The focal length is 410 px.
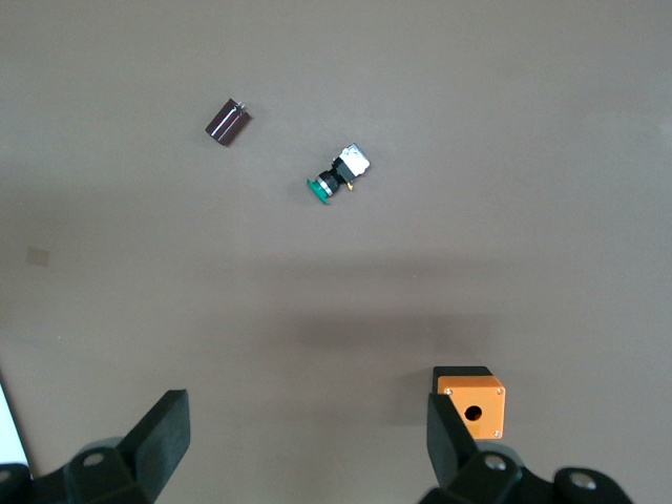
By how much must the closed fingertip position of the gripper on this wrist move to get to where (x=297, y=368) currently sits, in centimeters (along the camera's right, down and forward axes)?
(-4.6, 10.0, 40.2)

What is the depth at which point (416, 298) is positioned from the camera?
549mm

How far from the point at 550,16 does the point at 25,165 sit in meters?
0.69

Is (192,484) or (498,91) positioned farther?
(192,484)

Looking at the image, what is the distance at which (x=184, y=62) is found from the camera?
506mm

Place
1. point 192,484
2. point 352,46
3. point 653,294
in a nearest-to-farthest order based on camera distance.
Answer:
point 352,46
point 653,294
point 192,484

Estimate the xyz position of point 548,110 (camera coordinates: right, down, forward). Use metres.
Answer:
(0.265, -0.181, 0.510)

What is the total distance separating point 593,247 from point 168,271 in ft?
1.87

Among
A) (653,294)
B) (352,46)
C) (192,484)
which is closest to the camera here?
(352,46)

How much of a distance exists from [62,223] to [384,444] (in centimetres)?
54.0

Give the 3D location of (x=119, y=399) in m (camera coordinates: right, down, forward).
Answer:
(-0.314, 0.209, 0.576)

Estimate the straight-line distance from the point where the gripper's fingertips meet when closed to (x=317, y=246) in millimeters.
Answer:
383

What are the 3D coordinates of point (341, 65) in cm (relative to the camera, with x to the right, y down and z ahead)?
(0.4, -23.4, 50.5)

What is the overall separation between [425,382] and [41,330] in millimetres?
542

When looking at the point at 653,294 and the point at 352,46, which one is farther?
the point at 653,294

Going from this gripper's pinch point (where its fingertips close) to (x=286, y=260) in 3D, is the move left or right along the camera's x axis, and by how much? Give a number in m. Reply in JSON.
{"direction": "left", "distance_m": 0.059}

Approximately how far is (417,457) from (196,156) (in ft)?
1.70

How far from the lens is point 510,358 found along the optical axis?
56.0cm

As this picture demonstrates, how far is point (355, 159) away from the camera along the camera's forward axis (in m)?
0.50

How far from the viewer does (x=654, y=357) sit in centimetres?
55.7

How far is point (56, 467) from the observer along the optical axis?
1.943 feet

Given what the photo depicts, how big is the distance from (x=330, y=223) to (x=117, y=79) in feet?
1.07

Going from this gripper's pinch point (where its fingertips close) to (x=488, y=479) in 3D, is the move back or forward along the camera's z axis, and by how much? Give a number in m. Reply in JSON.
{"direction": "back", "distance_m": 0.065}

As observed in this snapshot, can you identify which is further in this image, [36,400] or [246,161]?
[36,400]

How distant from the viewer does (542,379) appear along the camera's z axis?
1.851 ft

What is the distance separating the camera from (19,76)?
0.51 m

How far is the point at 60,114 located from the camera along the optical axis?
518mm
